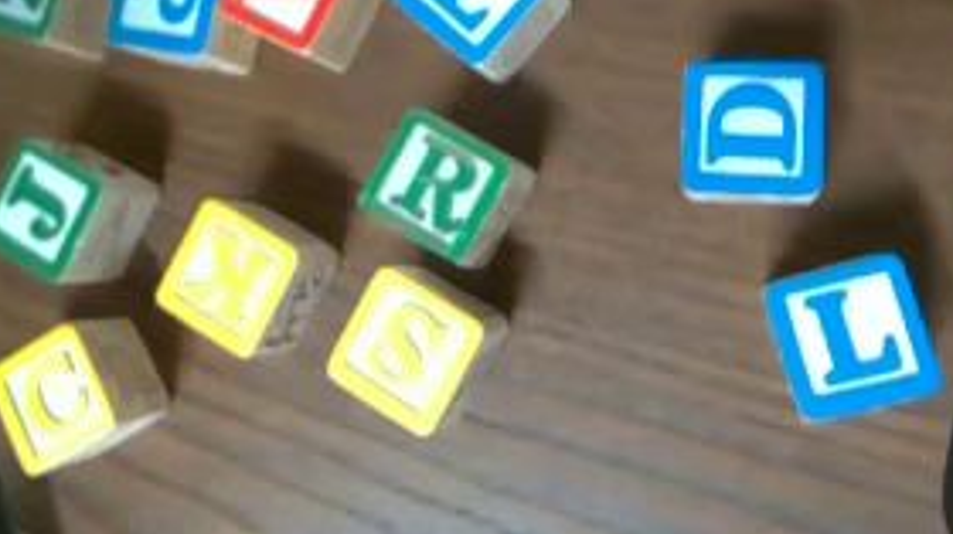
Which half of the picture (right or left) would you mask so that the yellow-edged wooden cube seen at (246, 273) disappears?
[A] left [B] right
[A]
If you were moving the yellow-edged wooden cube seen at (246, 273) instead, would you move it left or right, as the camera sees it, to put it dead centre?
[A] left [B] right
[B]
